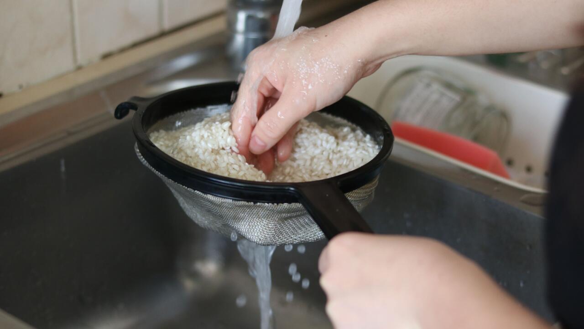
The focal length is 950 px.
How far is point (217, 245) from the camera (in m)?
0.945
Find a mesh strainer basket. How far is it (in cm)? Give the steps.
Position in the image: (255, 197)
Edge pixels: (115, 115), (369, 202)
Size in pixels = √((369 − 115)² + (202 − 115)²) = 268 px
Actual size ≈ 20.0 cm
Depth = focal length × actual size / size in pixels = 950 × 20.0 / 268 = 70.9 cm
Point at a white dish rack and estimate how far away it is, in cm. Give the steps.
Position in the image: (506, 96)
Edge pixels: (385, 62), (554, 138)
Size in pixels = √((554 − 385)² + (138 − 62)²) = 185 px
Actual size ≈ 20.7 cm
Depth = focal length × actual size / size in pixels = 950 × 20.7 / 185 = 106.3 cm
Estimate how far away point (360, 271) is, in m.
0.590
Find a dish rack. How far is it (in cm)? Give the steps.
Position in the image: (473, 101)
Edge pixels: (375, 73), (554, 136)
Size in pixels = √((554 − 375)² + (136 − 73)²) = 190 px
Actual size ≈ 21.3 cm
Depth = focal length × actual size / size in pixels = 950 × 21.3 / 190 = 106.5 cm
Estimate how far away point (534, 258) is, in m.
0.829
